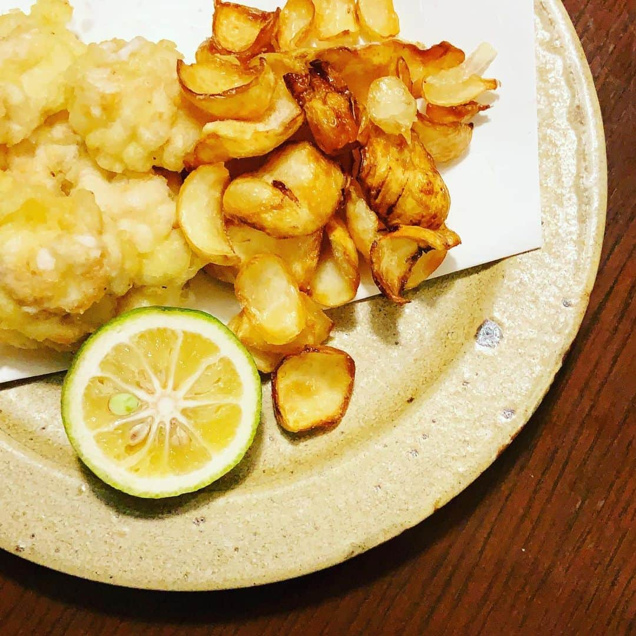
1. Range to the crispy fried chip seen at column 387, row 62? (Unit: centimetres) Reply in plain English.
The crispy fried chip seen at column 387, row 62 has a depth from the camera of 21.4 centimeters.
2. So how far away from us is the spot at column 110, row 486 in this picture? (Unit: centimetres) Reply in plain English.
The picture puts the spot at column 110, row 486 at a depth of 21.0 centimeters.
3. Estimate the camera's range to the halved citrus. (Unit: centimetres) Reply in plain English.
The depth of the halved citrus is 20.8 centimeters.
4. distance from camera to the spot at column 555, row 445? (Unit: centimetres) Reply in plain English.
From the look of it, the spot at column 555, row 445 is 24.4 centimeters from the camera.
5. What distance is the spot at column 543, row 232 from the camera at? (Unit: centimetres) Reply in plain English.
In camera coordinates, the spot at column 543, row 232 has a depth of 22.4 centimeters.
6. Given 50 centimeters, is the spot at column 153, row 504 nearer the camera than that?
Yes.
